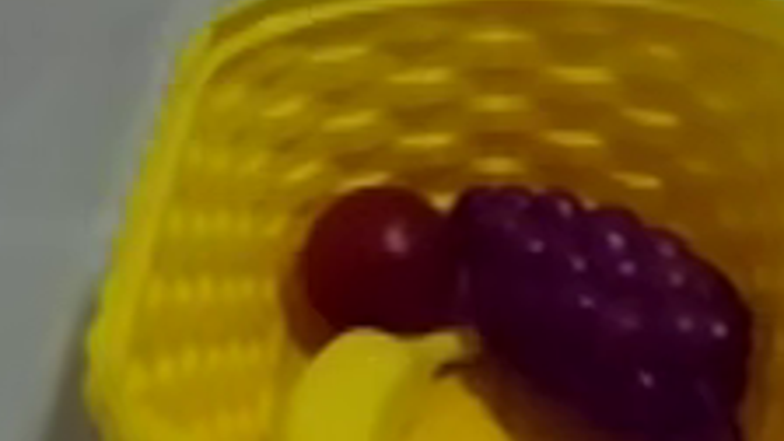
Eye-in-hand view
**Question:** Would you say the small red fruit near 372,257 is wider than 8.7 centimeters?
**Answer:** No.

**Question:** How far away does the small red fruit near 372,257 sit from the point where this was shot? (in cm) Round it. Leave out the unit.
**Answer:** 41

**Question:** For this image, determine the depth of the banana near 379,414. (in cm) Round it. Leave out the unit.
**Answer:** 37

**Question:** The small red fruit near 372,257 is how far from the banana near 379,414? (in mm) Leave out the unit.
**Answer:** 56

